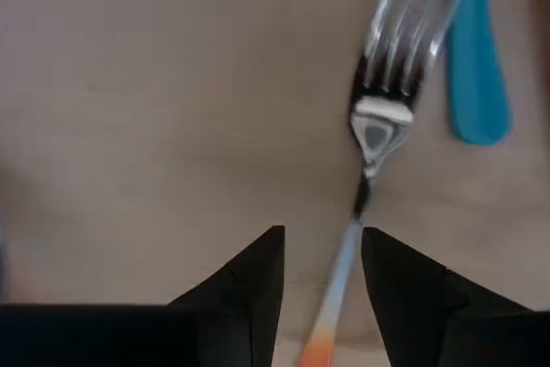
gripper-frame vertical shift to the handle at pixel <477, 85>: 50mm up.
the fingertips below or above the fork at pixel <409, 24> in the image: Below.
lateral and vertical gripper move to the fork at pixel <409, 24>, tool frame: 24mm right; 67mm up.
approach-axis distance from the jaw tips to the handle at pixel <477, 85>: 12mm.
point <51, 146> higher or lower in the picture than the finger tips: Higher.
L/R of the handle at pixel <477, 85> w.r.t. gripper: Right.
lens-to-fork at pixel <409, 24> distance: 100mm.
